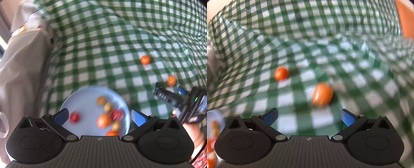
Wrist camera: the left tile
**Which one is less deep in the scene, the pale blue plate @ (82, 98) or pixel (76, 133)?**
Pixel (76, 133)

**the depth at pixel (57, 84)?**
Roughly 32.5 cm

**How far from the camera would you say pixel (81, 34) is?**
Roughly 42.4 cm

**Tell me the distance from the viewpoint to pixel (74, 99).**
Roughly 27.6 cm

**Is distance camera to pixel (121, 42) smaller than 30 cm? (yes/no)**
No

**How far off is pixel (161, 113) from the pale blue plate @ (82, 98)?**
Roughly 24.9 cm

